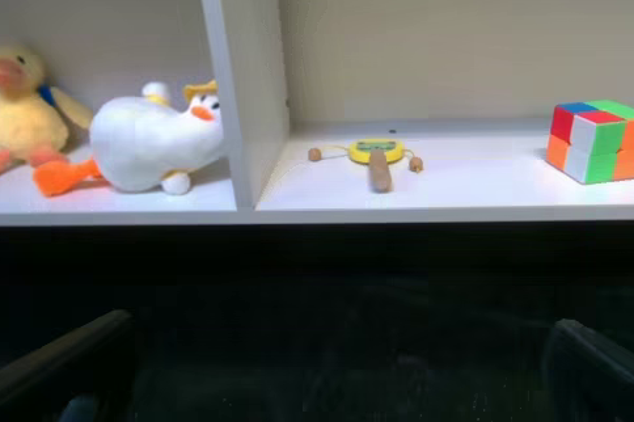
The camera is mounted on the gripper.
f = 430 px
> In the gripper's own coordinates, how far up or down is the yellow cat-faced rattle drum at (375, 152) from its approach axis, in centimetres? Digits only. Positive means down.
7.4
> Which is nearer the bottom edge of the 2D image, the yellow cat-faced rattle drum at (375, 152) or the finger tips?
the finger tips
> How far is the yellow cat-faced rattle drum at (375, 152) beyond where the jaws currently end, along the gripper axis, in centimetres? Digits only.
27.1
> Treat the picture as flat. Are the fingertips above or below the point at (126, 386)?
above
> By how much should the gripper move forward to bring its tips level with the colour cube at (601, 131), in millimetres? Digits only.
224
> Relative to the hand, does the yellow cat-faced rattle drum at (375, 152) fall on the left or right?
right
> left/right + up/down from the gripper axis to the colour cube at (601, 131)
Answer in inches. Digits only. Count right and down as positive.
[7.3, 1.4]
